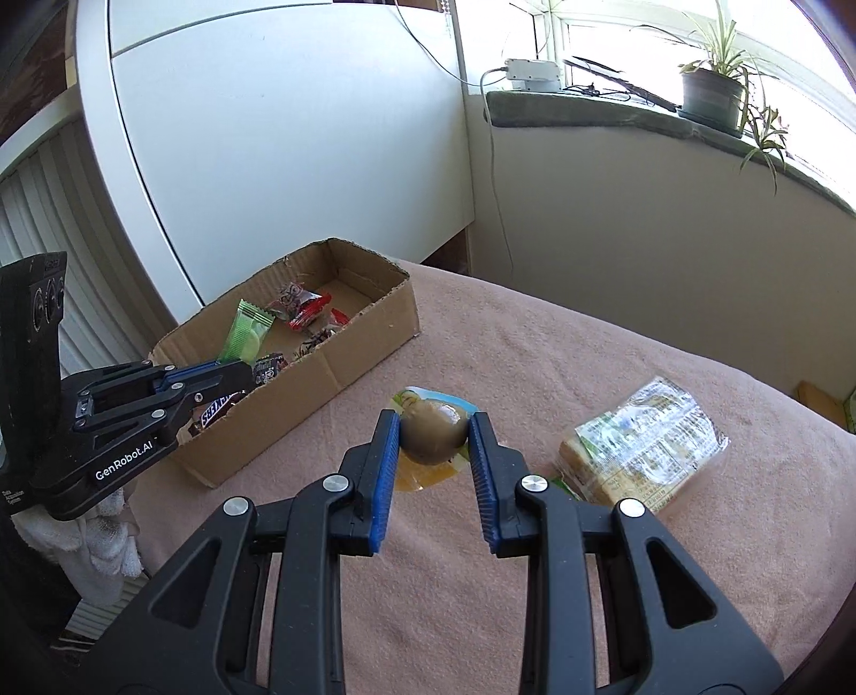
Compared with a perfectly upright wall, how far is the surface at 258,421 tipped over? 7 degrees
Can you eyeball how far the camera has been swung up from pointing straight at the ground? 45 degrees
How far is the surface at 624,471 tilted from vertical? 76 degrees
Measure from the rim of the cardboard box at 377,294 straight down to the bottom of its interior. 6 cm
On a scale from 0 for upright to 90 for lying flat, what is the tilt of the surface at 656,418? 80 degrees
